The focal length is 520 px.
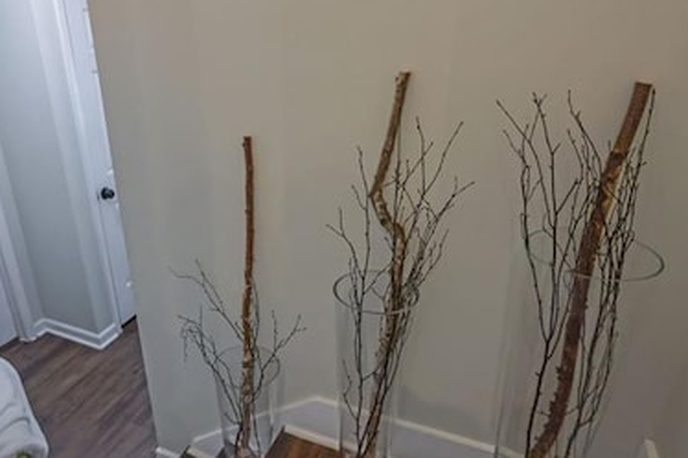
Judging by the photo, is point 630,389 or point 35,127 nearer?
point 630,389

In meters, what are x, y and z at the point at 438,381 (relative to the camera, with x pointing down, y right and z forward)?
(0.44, 0.26, 1.54)

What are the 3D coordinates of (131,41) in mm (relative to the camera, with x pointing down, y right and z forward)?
(-534, -609, 1413)

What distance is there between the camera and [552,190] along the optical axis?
122 centimetres

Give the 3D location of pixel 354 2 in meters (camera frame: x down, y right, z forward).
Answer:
(-0.51, 0.01, 1.21)

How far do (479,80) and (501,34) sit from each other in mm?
97

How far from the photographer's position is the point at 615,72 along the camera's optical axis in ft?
3.68

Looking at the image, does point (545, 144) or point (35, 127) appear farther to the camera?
point (35, 127)

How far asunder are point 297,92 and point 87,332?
2.50m

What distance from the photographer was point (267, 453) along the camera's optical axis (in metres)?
1.67

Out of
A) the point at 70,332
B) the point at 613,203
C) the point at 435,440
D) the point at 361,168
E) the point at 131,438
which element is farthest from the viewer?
the point at 70,332

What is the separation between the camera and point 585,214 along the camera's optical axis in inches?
47.2

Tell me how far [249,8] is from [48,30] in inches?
67.9

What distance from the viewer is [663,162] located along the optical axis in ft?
3.78

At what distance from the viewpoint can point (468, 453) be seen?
158cm

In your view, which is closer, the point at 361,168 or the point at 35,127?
the point at 361,168

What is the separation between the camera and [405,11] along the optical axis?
1187 mm

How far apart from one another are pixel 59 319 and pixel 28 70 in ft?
5.13

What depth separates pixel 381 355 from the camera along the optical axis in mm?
1436

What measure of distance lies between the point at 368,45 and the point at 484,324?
0.76 meters

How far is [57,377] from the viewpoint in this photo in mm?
2793

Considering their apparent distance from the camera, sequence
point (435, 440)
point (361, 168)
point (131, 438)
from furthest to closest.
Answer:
point (131, 438) > point (435, 440) > point (361, 168)

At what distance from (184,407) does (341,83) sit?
1.44 m
